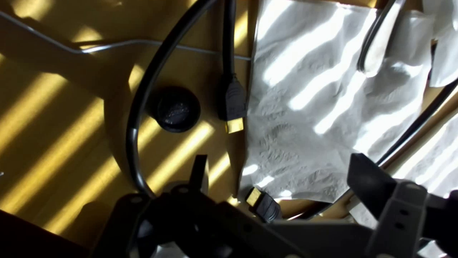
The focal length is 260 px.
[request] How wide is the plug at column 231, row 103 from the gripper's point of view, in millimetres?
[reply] Roughly 20 millimetres.
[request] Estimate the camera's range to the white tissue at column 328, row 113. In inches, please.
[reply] 8.3 inches or so.
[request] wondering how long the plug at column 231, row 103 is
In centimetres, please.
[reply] close to 4.0 centimetres
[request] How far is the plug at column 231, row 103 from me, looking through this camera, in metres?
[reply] Approximately 0.178 metres.
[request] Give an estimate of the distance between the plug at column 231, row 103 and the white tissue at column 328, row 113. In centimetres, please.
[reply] ~8.6 centimetres
